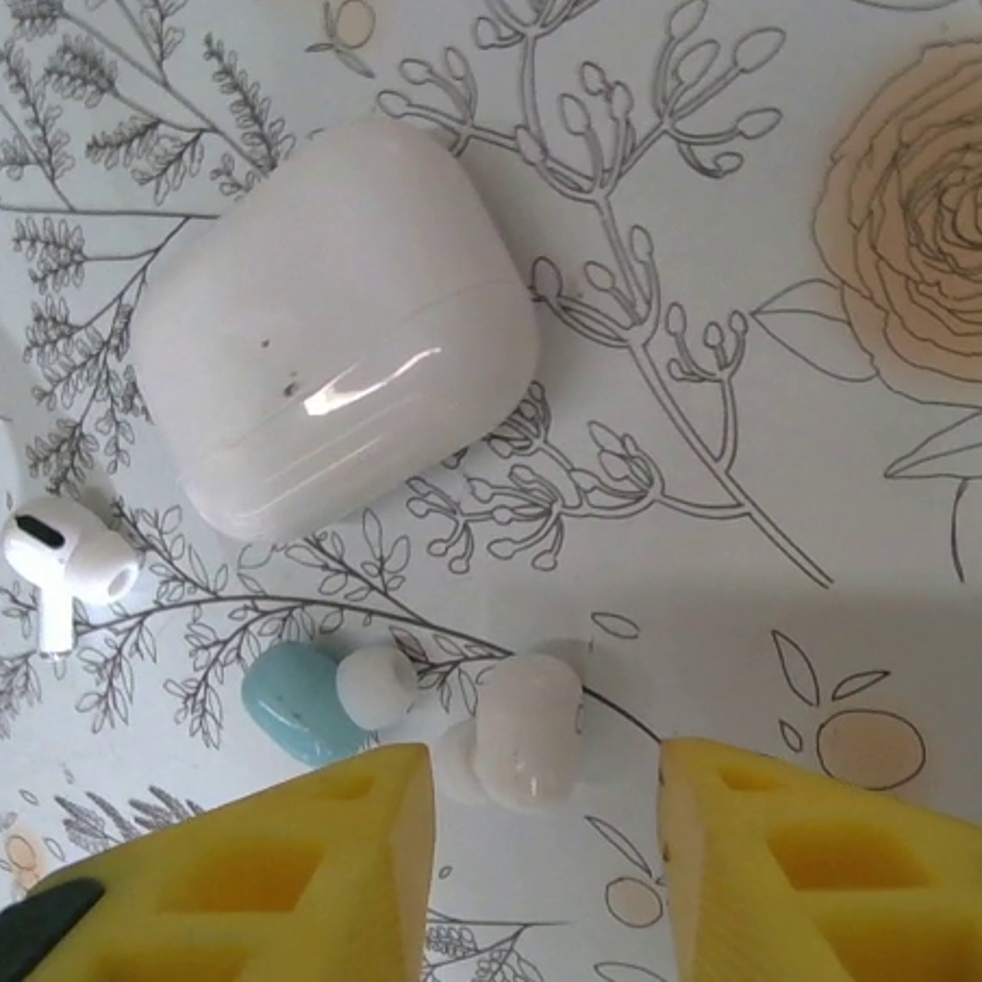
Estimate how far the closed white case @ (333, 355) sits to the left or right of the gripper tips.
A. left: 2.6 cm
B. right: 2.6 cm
A.
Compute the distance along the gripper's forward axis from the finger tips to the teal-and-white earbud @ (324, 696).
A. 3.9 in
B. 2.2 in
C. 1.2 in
C.
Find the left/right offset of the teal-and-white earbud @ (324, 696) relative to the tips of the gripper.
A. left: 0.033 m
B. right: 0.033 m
A.
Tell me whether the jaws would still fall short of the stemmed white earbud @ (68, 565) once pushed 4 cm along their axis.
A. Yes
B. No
A.
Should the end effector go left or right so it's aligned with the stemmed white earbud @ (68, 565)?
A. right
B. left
B.
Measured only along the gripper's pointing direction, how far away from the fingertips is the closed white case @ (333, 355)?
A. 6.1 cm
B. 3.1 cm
B.
